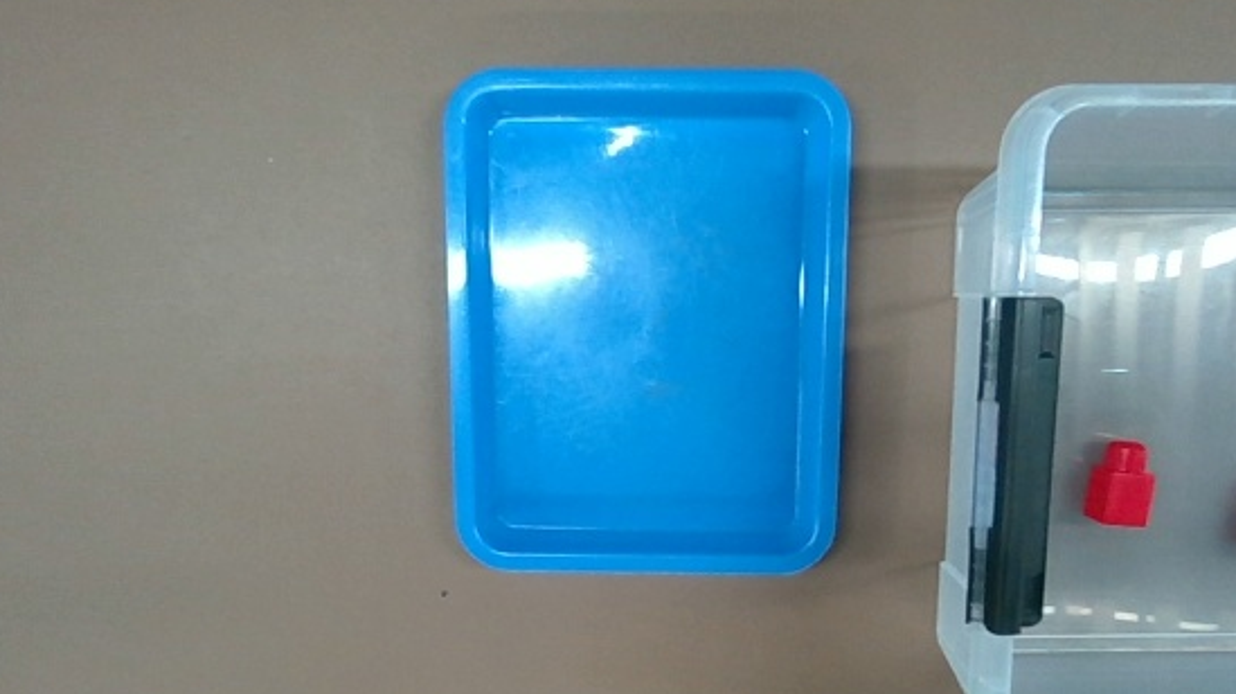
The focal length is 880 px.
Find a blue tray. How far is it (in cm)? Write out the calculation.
Pixel: (651, 217)
Endpoints: (648, 70), (648, 571)
Size in the image = 571 − 70 = 501 px
Physical size ≈ 33.1 cm
Depth = focal length × physical size / size in the image = 880 × 33.1 / 501 = 58.1 cm
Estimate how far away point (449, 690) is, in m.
0.658
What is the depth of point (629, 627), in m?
0.648
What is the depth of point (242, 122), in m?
0.587
